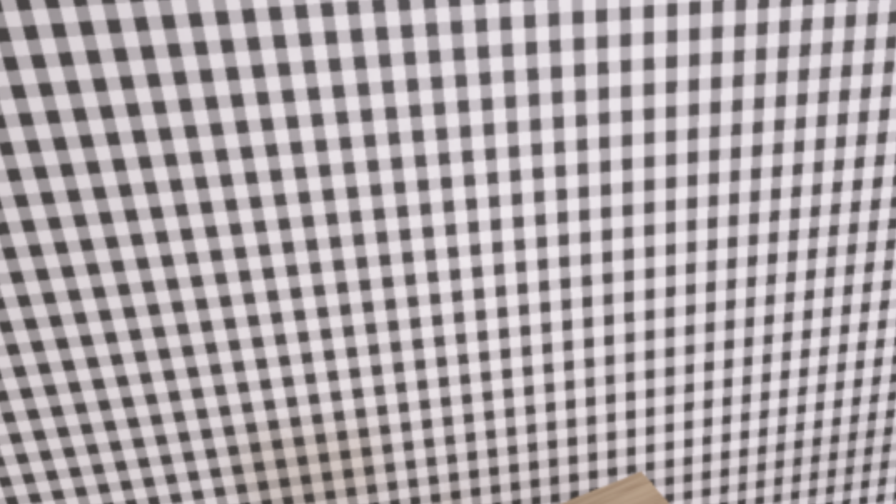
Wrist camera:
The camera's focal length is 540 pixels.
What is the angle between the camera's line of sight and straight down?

10°

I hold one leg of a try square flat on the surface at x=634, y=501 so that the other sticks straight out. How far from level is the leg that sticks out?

0°

